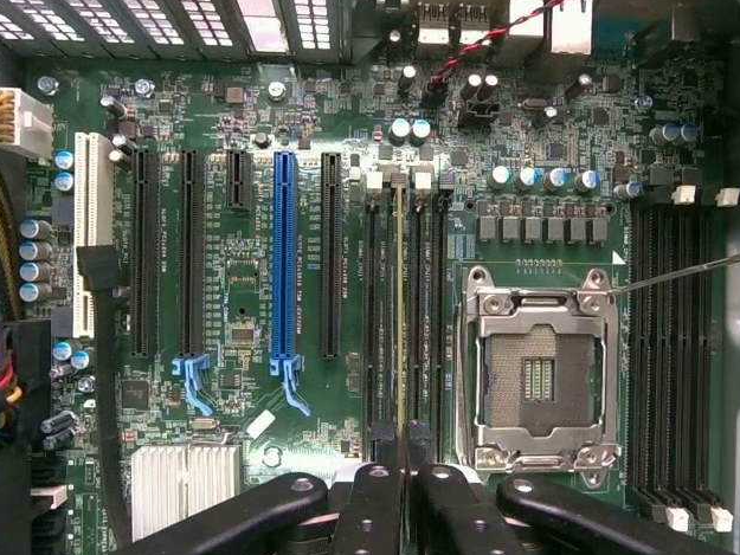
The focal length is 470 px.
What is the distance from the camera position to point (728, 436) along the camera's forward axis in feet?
0.71

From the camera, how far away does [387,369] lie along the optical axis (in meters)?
0.21

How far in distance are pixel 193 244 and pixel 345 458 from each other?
0.12 meters

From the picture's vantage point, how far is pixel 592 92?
0.22m

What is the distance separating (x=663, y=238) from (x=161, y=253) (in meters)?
0.23

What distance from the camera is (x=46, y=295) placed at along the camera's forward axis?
0.20m

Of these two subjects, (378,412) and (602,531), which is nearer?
(602,531)

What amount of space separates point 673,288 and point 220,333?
0.21 m

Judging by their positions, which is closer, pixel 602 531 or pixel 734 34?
pixel 602 531

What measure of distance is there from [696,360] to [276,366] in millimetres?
193

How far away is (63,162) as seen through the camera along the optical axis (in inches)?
7.81

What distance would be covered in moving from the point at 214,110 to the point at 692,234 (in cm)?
22.8

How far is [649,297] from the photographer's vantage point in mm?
216

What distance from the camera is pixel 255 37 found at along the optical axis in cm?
19.1

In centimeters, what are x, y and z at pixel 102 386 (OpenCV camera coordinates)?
(-11.4, 4.6, 19.6)

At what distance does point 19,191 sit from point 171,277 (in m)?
0.07

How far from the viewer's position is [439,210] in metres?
0.21

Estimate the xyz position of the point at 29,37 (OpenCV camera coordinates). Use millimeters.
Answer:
(-140, -99, 191)

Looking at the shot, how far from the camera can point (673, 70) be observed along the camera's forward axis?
0.723ft

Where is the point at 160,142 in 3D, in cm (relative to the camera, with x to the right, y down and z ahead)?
(-9.4, -6.0, 20.8)

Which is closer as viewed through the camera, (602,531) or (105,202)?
(602,531)
